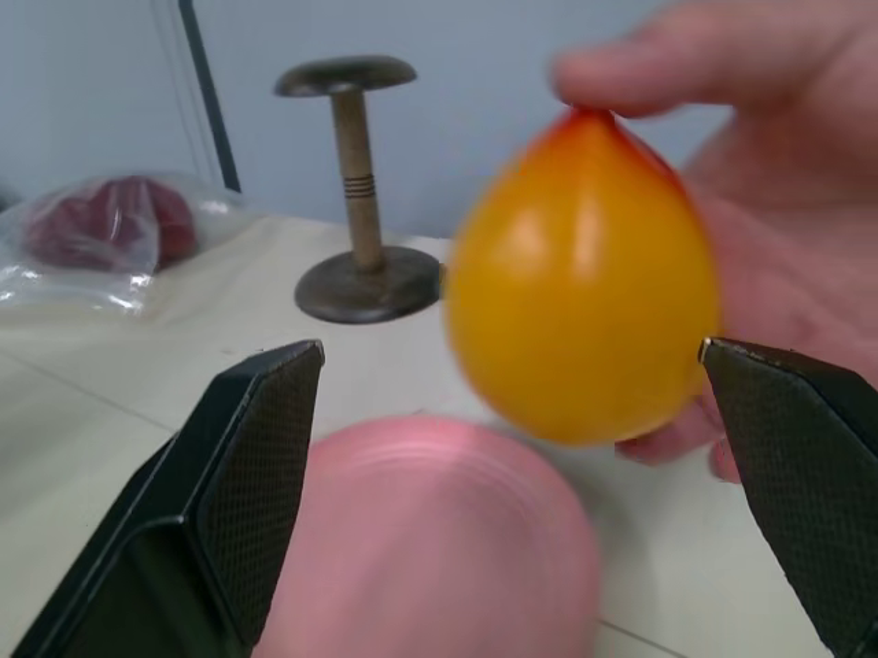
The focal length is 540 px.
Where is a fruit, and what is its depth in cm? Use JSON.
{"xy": [583, 283], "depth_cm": 10.4}
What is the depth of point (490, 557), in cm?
28.1
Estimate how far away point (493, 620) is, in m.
0.25
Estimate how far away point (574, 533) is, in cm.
27.9
